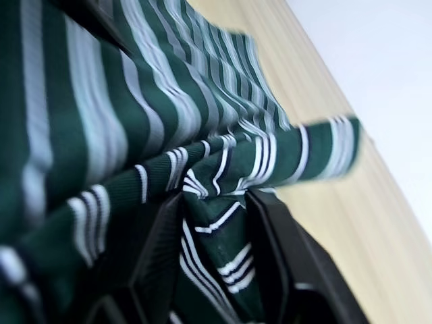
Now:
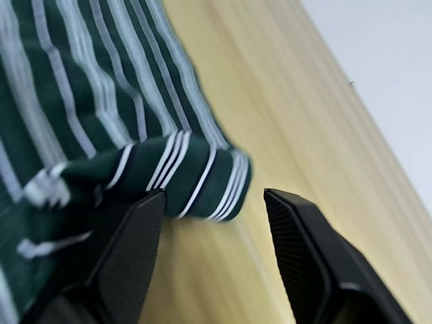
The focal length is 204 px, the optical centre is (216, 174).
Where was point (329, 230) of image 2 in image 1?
on the gripper
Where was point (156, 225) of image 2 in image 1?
on the gripper
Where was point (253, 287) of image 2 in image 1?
out of view
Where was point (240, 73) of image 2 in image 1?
hidden
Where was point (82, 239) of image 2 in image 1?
on the gripper
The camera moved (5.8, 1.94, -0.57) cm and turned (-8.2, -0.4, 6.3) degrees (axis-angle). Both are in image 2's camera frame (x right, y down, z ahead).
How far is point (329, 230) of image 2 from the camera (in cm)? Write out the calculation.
Same point in image 1: it moves with the camera, so can't triangulate
Depth ≈ 6.2 cm
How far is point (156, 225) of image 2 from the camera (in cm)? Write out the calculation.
Same point in image 1: it moves with the camera, so can't triangulate
Depth ≈ 8.5 cm
